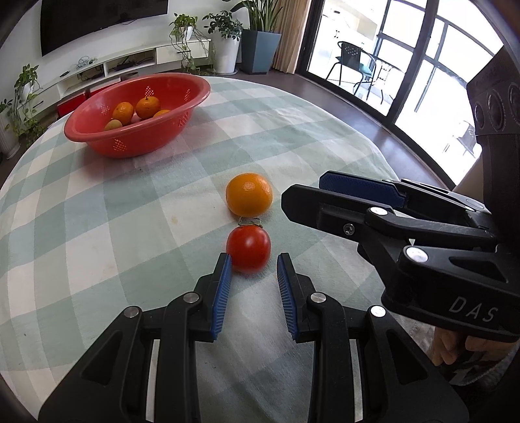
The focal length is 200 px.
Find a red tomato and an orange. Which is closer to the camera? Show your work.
Red tomato: pixel (248, 246), depth ≈ 12.6 cm
Orange: pixel (248, 193), depth ≈ 15.2 cm
Comparison: 12.6 < 15.2
Closer to the camera: red tomato
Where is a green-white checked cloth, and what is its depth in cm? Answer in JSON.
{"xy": [98, 235], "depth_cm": 13.6}
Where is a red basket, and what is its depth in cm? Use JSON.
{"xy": [177, 91], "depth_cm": 25.3}
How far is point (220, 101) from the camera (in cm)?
30.8
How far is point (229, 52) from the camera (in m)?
1.59
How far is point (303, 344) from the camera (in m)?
0.11
